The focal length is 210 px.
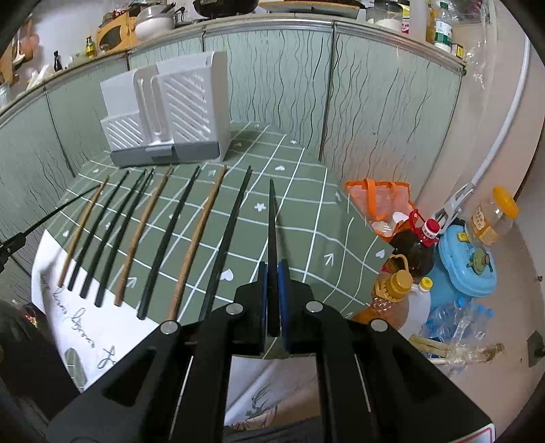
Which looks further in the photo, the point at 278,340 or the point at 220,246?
the point at 220,246

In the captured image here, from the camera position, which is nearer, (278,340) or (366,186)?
(278,340)

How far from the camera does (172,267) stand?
0.649 feet

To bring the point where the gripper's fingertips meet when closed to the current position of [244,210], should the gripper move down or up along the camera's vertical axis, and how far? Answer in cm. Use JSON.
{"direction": "up", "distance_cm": 4.5}

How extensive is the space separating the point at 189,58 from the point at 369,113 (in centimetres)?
54.0

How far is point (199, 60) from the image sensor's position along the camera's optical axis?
0.27 m

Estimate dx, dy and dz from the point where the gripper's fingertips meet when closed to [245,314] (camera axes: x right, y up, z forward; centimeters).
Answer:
(-1.1, -0.3, -5.0)

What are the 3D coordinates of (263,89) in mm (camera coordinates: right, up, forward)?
(-24, 437, 619)

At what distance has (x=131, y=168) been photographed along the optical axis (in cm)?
32.9

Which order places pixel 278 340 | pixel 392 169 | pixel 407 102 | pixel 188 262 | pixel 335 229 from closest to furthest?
pixel 278 340 → pixel 188 262 → pixel 335 229 → pixel 407 102 → pixel 392 169

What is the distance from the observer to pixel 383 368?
0.05 m

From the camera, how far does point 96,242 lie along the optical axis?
210 millimetres

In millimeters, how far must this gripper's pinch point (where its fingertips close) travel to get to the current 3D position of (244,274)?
75

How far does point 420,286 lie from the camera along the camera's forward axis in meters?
0.41

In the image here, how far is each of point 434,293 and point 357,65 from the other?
2.338ft

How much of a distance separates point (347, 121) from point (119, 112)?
0.63m

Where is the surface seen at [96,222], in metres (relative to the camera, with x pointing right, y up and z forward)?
(-0.262, -0.007, 0.234)

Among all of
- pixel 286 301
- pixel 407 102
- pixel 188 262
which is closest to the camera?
pixel 286 301

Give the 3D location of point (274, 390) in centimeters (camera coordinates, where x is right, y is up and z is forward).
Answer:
(0.5, -22.2, 20.3)

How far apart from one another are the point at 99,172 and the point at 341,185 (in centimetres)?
47.5

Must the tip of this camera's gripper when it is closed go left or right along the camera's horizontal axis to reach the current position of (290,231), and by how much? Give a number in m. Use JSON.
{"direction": "right", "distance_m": 0.021}

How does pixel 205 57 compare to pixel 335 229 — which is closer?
pixel 335 229

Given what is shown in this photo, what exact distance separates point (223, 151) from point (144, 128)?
0.15 metres

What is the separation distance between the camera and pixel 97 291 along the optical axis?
0.16m

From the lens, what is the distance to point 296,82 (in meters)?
0.57

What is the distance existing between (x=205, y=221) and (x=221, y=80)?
0.22 m

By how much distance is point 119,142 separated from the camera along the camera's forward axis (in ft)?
0.98
